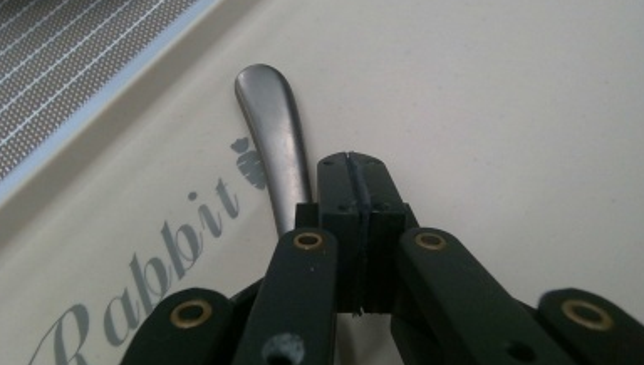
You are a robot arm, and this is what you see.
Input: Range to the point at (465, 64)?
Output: 13.0 cm.
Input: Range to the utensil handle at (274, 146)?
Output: 10.7 cm.
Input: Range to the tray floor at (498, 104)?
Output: 12.4 cm.
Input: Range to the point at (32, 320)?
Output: 10.6 cm.
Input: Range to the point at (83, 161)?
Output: 11.9 cm.
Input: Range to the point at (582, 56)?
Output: 12.8 cm.
